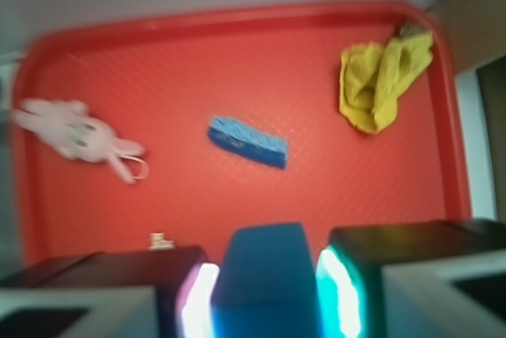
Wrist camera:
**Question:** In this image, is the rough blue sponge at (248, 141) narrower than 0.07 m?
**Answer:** Yes

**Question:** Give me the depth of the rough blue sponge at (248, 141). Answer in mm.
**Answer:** 265 mm

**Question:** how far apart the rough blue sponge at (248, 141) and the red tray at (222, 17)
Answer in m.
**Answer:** 0.120 m

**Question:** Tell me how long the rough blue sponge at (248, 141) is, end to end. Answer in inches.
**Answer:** 3.0 in

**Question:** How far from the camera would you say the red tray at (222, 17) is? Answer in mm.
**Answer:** 270 mm

